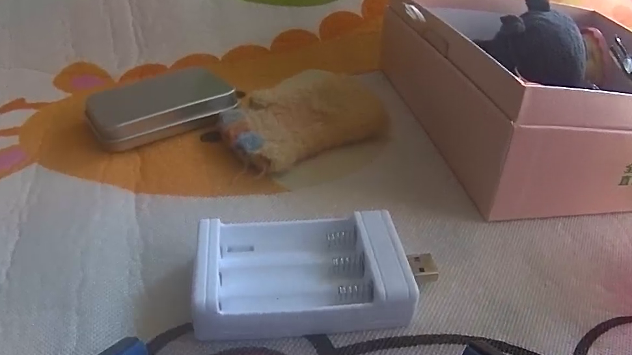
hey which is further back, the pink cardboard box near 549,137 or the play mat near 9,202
The play mat is deeper.

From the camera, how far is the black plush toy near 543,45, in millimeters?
It's roughly 273 mm from the lens.

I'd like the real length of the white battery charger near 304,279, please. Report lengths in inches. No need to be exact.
About 3 in, I think.

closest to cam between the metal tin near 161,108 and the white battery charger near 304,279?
That would be the white battery charger.

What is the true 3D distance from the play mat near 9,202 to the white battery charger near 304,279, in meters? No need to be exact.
Straight line: 0.17 m.

